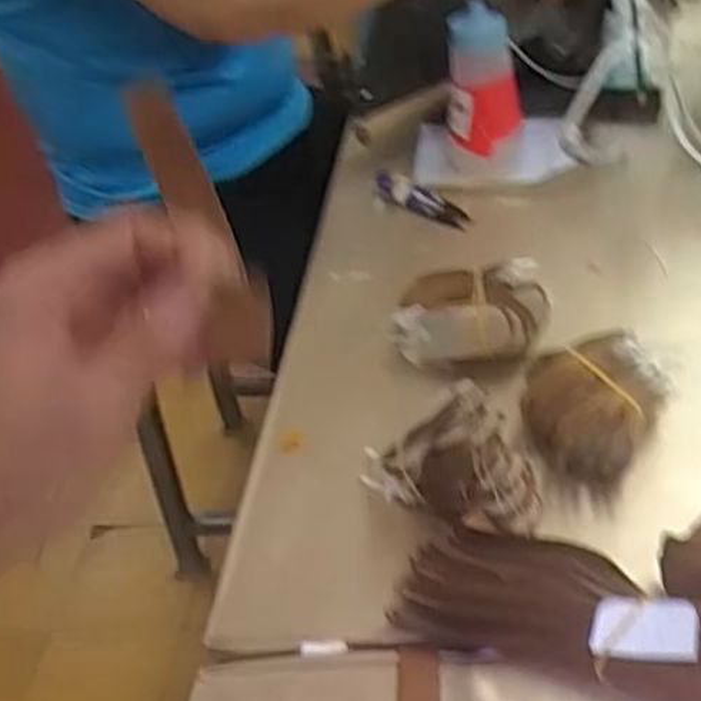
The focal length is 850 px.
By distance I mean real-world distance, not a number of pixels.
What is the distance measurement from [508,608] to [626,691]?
70 millimetres

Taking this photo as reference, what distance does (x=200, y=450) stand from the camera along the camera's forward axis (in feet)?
5.067

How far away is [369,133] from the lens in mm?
776

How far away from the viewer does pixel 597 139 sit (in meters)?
0.754

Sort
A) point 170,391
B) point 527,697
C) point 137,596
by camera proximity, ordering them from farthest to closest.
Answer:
point 170,391, point 137,596, point 527,697

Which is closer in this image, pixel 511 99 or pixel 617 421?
pixel 617 421

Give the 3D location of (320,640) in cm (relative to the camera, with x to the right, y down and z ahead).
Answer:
(-1.4, 15.4, 44.6)

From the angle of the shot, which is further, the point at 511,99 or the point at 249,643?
the point at 511,99

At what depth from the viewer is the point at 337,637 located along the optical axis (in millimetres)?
448

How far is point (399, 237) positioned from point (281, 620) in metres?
0.352

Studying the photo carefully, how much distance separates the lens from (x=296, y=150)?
0.911 m

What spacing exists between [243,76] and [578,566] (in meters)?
0.631

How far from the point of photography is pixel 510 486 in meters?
0.449

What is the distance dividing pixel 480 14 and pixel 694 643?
51.4 centimetres

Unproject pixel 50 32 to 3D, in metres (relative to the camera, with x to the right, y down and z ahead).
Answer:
(-0.236, -0.259, 0.837)

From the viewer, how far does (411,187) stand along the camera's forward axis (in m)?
0.729

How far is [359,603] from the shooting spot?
460mm

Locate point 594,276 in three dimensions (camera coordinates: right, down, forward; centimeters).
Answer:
(18.4, -5.5, 62.2)

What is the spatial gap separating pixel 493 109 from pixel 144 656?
0.946 metres

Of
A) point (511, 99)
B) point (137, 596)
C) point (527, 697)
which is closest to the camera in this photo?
point (527, 697)

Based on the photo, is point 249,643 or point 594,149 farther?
point 594,149

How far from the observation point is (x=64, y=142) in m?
0.979

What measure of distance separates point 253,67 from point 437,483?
544 mm
